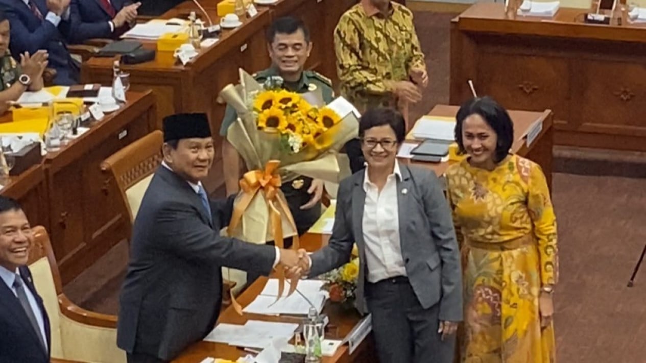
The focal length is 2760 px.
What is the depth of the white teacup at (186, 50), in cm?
1560.2
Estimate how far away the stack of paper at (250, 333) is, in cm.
952.3
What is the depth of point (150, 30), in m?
16.625
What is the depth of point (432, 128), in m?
13.094
